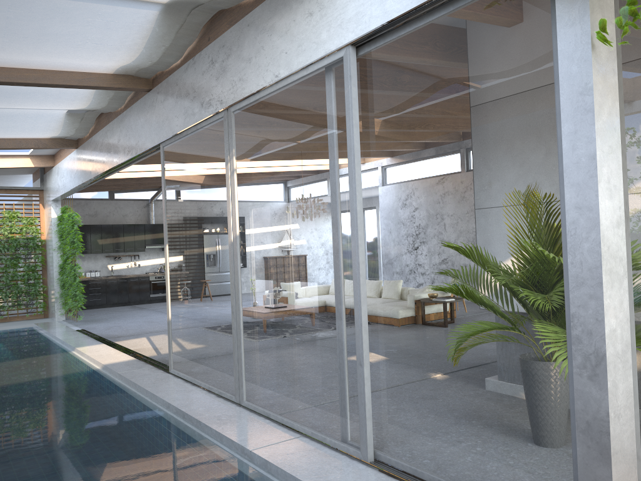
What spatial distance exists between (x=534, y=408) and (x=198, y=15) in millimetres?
4479

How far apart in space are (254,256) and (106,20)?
2560 millimetres

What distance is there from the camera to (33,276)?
1303 cm

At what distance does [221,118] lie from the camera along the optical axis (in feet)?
17.2

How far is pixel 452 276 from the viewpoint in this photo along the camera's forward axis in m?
3.09

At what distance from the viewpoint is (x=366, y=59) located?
143 inches

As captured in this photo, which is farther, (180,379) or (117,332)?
(117,332)

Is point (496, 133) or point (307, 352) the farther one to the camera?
point (307, 352)

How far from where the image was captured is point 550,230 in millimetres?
2593

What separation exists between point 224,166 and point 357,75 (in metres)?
1.94

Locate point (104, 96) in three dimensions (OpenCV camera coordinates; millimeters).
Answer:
(-2911, -1934, 7473)

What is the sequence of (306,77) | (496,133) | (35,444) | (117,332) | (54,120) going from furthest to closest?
(117,332)
(54,120)
(35,444)
(306,77)
(496,133)

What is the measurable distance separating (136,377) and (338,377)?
3475mm

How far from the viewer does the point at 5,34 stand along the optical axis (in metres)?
4.96

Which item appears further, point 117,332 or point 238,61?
point 117,332

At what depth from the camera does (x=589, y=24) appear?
7.60ft

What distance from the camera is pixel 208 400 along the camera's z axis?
531 centimetres

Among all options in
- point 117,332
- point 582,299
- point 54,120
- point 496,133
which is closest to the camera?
point 582,299

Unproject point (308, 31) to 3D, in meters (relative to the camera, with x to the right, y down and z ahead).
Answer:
(-0.08, -1.50, 3.99)

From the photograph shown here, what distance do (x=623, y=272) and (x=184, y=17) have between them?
4.49 m

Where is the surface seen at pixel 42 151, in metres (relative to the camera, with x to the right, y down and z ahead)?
(-5.88, -1.88, 11.76)

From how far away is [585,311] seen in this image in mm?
2366

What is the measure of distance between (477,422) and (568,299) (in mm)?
884
